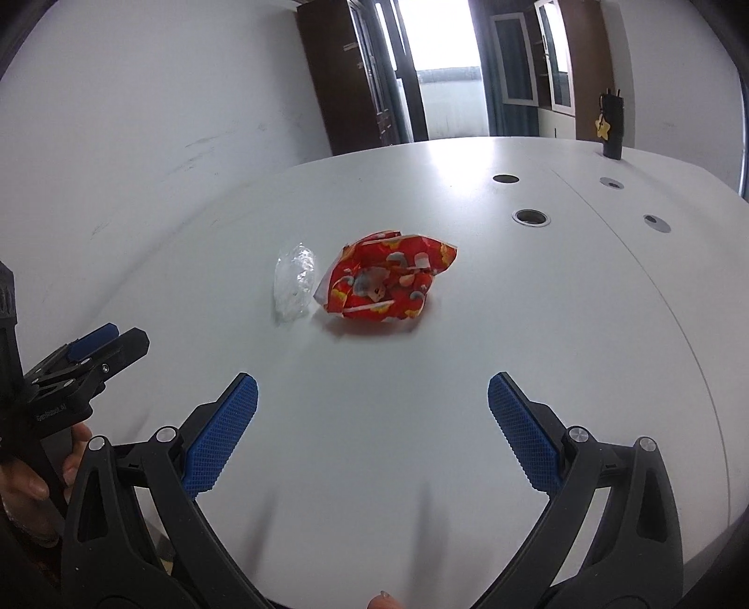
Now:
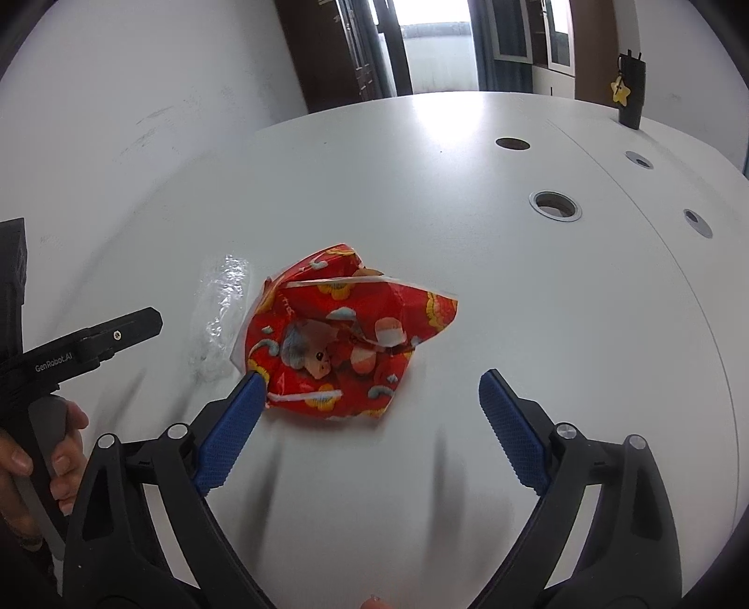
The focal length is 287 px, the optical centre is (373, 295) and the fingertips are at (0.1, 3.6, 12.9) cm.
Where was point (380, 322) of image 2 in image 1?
[417, 255]
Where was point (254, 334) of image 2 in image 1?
[337, 273]
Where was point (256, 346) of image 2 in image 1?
[339, 280]
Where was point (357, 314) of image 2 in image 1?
[404, 254]
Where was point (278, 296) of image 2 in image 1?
[356, 250]
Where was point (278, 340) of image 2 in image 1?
[354, 276]
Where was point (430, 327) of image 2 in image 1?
[443, 262]
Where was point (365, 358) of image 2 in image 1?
[408, 277]
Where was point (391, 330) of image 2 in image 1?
[423, 258]
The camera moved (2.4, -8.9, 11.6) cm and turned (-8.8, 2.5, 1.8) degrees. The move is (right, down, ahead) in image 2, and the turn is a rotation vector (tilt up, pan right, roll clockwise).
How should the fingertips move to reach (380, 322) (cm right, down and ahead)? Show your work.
In image 1: (417, 255)
Lens distortion: small
With the camera's turn undone = (417, 255) rotated by (8.8, -2.5, -1.8) degrees = (404, 208)
Shift in y = 208 - 322 = -114 px
Pixels from centre = 208 - 295 = -87 px
Depth = (focal length * move down - pixels from centre * move ahead) / shift = (287 * (-8.9) - (-87) * 11.6) / (-114) = (-2554.3 - (-1009.2)) / (-114) = -1545.1 / (-114) = 13.6 cm
Right of the camera = (x - centre x) * depth / focal length = (380 - 373) * 13.6 / 287 = 0.3 cm
Down from the camera = (y - centre y) * depth / focal length = (322 - 295) * 13.6 / 287 = 1.3 cm
From the fingertips = (right, down, depth) - fingertips = (0.3, 1.3, 13.6) - (0.1, 3.6, 12.9) = (0.2, -2.3, 0.7) cm
Between the fingers? no
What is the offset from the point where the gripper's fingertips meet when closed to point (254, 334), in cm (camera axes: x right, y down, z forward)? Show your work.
In image 1: (337, 273)
Lens distortion: small
With the camera's turn undone = (337, 273) rotated by (8.8, -2.5, -1.8) degrees = (322, 229)
Shift in y = 229 - 334 = -105 px
Pixels from centre = 229 - 295 = -66 px
Depth = (focal length * move down - pixels from centre * move ahead) / shift = (287 * (-8.9) - (-66) * 11.6) / (-105) = (-2554.3 - (-765.6)) / (-105) = -1788.7 / (-105) = 17.0 cm
Right of the camera ~ -7.5 cm
Down from the camera ~ 2.5 cm
From the fingertips = (right, down, depth) - fingertips = (-7.5, 2.5, 17.0) - (0.1, 3.6, 12.9) = (-7.6, -1.1, 4.1) cm
Between the fingers? no
